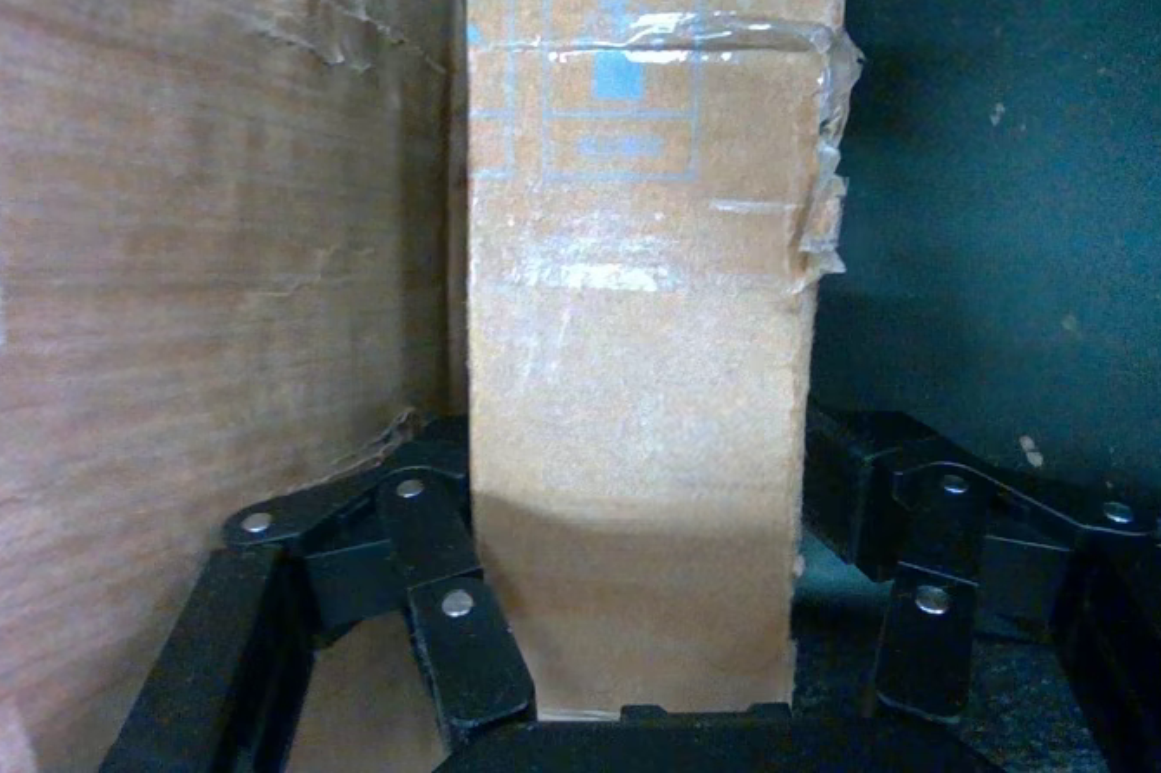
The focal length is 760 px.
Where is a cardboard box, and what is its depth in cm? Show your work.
Pixel: (640, 373)
Endpoints: (466, 327), (811, 327)
Span in the image = 811 − 466 = 345 px
Actual span ≈ 5.4 cm
Depth = focal length × actual span ÷ span in the image = 760 × 5.4 ÷ 345 = 11.9 cm
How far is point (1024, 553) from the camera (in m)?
0.111
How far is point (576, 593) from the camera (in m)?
0.124
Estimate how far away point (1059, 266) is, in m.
0.195
